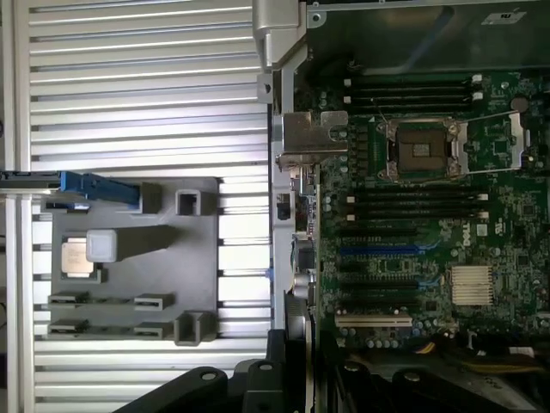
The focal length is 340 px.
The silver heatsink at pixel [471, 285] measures 45 mm across.
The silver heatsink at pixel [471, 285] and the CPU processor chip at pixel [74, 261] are 472 mm apart.
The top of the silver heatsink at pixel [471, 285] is 25 mm above the table.
